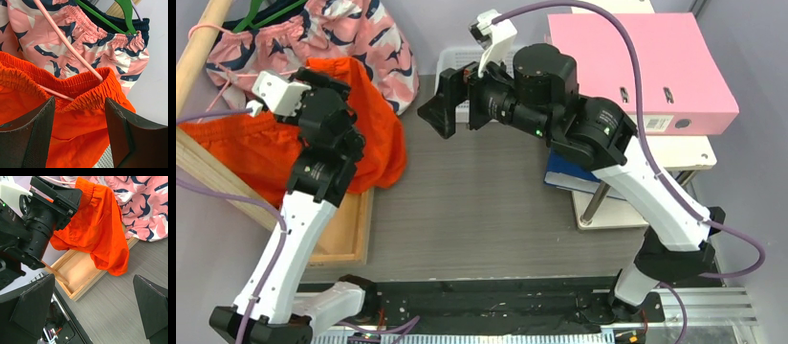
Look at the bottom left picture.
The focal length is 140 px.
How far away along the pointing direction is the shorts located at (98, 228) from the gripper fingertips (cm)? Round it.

26 centimetres

